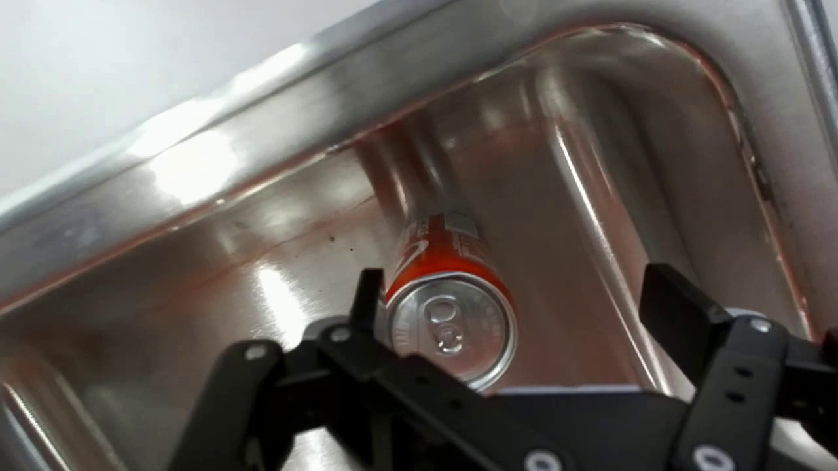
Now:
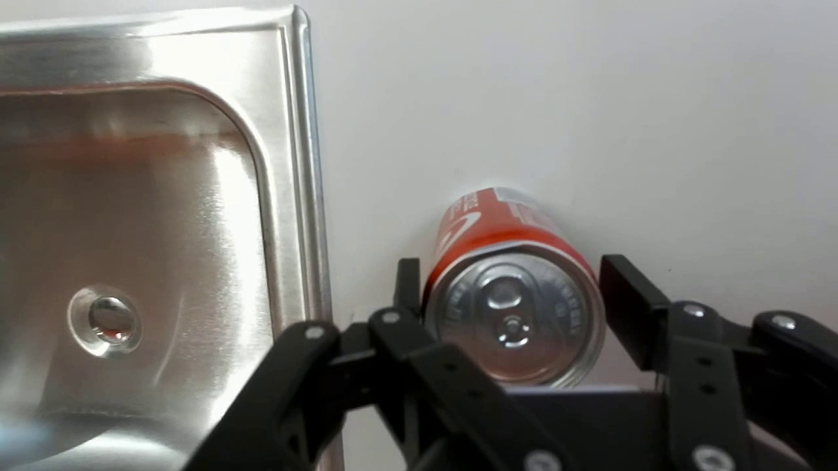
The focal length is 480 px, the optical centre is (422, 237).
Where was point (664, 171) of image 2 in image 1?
out of view
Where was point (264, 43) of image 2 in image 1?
out of view
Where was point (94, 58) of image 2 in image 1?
[465, 66]
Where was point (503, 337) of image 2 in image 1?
moved
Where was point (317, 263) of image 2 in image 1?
out of view
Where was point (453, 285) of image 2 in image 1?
moved
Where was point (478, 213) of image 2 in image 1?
moved
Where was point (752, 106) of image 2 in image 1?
out of view
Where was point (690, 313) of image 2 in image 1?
on the gripper
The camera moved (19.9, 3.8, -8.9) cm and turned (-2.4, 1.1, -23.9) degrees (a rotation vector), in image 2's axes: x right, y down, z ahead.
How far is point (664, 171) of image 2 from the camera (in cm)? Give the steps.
Same point in image 1: out of view, so can't triangulate
Depth ≈ 23.1 cm
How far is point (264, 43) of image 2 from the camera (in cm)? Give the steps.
Same point in image 1: out of view, so can't triangulate
Depth ≈ 23.5 cm
